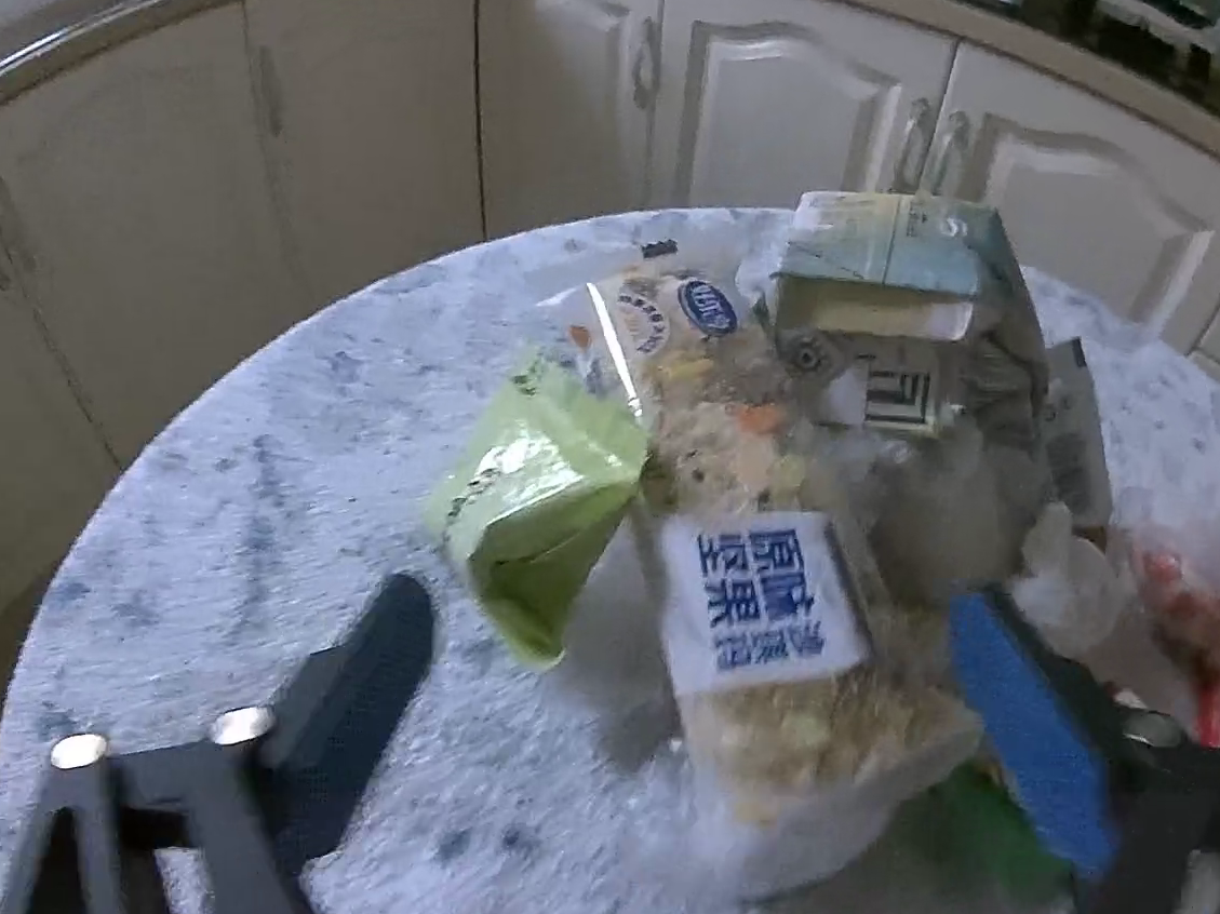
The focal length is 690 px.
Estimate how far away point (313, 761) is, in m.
0.062
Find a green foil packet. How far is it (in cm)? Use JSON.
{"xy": [537, 495], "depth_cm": 14.1}
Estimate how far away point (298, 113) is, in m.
0.829
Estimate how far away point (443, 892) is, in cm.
12.5
